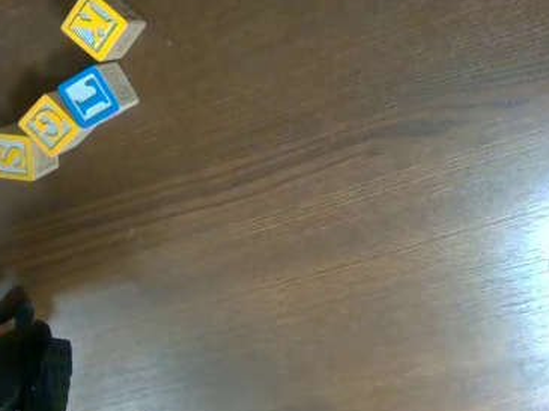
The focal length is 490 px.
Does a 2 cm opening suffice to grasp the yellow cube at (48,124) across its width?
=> nope
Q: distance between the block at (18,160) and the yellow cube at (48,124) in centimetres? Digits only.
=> 3.5
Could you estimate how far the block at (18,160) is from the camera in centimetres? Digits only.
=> 31.7
